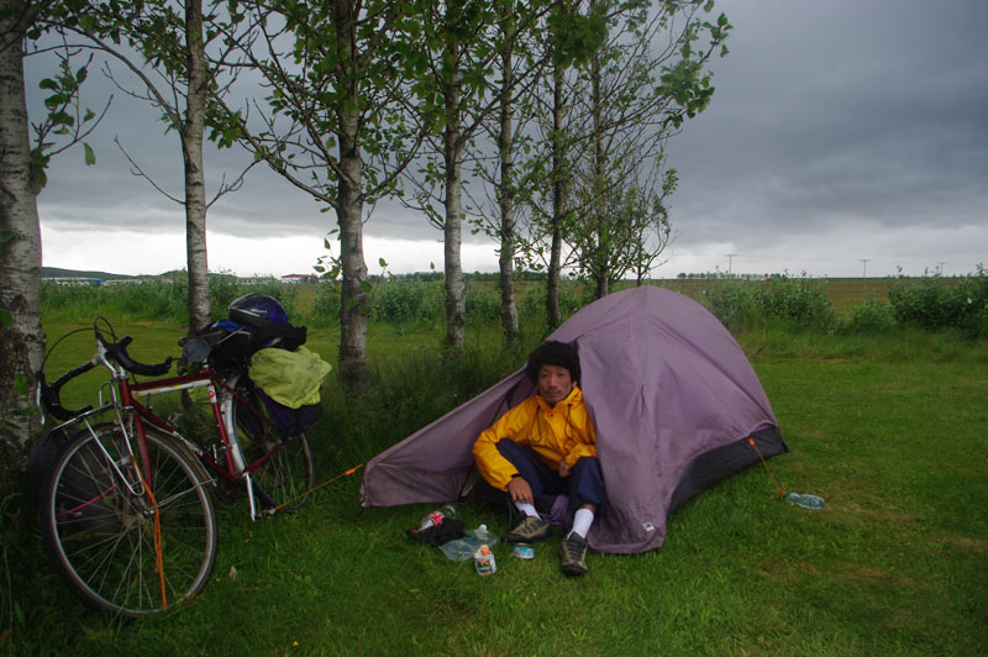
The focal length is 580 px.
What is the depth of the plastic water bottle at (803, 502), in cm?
448.8
